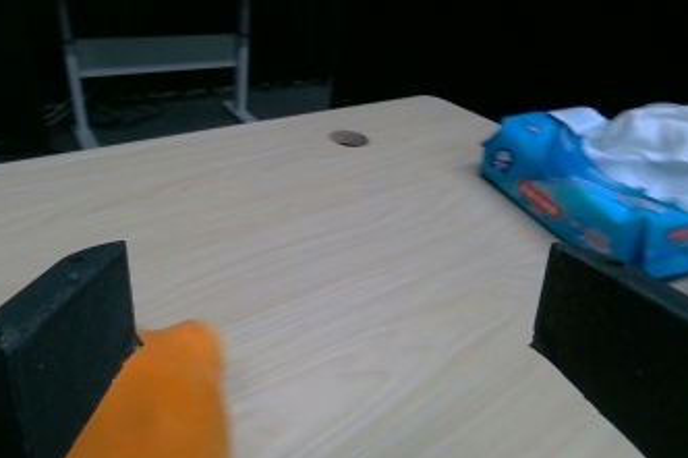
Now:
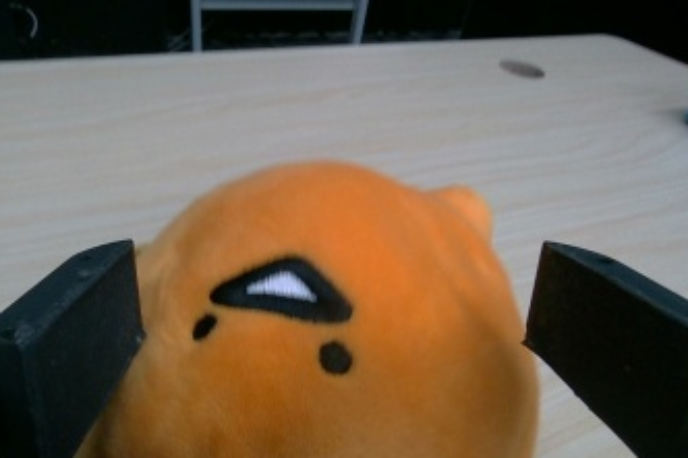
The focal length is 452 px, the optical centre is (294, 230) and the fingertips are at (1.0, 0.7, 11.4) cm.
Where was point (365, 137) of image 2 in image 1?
[190, 233]
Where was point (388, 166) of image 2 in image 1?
[209, 260]
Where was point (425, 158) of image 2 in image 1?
[246, 247]
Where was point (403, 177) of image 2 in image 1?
[220, 271]
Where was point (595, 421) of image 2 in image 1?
out of view
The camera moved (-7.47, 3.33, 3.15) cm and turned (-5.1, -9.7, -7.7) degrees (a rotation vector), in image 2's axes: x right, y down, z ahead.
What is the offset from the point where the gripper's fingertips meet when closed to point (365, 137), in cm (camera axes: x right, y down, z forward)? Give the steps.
Same point in image 1: (190, 233)
Lens distortion: small
Corrected for the turn = (190, 233) rotated by (5.1, 9.7, 7.7) degrees = (271, 184)
Shift in x = 271 - 365 = -94 px
Pixels from centre = 271 - 294 = -23 px
Depth = (focal length * move right - pixels from centre * move ahead) / shift = (452 * (-7.47) - (-23) * 3.15) / (-94) = (-3376.44 - (-72.45)) / (-94) = -3303.99 / (-94) = 35.1 cm
Right of the camera = (x - centre x) * depth / focal length = (365 - 294) * 35.1 / 452 = 5.5 cm
Down from the camera = (y - centre y) * depth / focal length = (137 - 230) * 35.1 / 452 = -7.2 cm
From the fingertips = (right, down, depth) - fingertips = (5.5, -7.2, 35.1) - (1.0, 0.7, 11.4) = (4.5, -7.9, 23.7) cm
If I closed now, would that point be between the fingertips? no
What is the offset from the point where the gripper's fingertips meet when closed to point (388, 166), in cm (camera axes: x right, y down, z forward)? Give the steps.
Same point in image 1: (209, 260)
Lens distortion: small
Corrected for the turn = (209, 260) rotated by (5.1, 9.7, 7.7) degrees = (286, 213)
Shift in x = 286 - 388 = -102 px
Pixels from centre = 286 - 294 = -8 px
Depth = (focal length * move right - pixels from centre * move ahead) / shift = (452 * (-7.47) - (-8) * 3.15) / (-102) = (-3376.44 - (-25.2)) / (-102) = -3351.24 / (-102) = 32.9 cm
Right of the camera = (x - centre x) * depth / focal length = (388 - 294) * 32.9 / 452 = 6.8 cm
Down from the camera = (y - centre y) * depth / focal length = (166 - 230) * 32.9 / 452 = -4.7 cm
From the fingertips = (right, down, depth) - fingertips = (6.8, -4.7, 32.9) - (1.0, 0.7, 11.4) = (5.8, -5.4, 21.5) cm
If I closed now, would that point be between the fingertips? no
